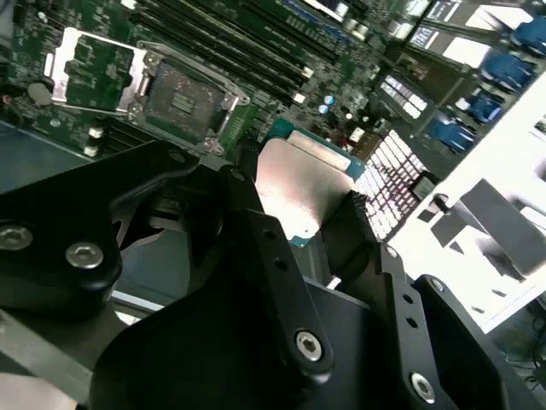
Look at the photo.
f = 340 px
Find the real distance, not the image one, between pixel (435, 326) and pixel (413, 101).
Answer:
6.8 inches
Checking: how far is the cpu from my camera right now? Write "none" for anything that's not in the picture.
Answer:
5.7 inches
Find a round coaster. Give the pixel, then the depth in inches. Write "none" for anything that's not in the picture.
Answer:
none
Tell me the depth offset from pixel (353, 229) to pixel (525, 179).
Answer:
9.1 inches
